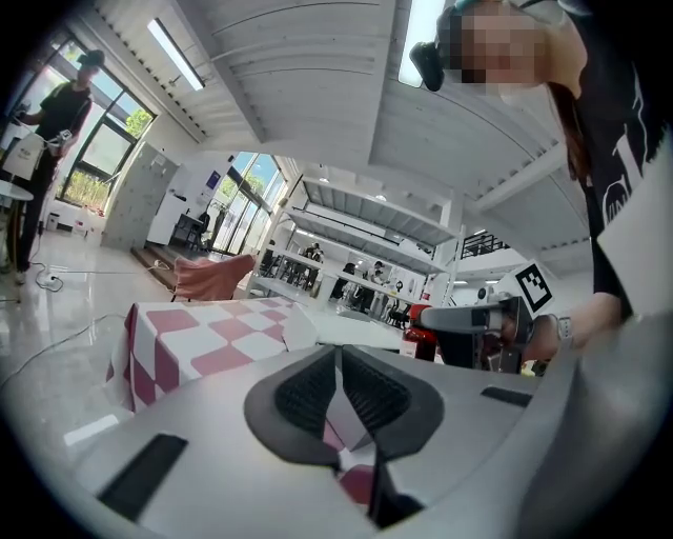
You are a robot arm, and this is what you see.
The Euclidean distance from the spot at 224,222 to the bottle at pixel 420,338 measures 20.0 feet.
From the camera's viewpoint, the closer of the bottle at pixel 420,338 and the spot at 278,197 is the bottle at pixel 420,338.
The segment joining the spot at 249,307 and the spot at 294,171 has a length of 26.2 feet.
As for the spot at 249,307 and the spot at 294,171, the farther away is the spot at 294,171.
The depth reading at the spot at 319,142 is 7.3 feet.
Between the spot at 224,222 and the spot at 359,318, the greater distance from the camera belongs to the spot at 224,222.
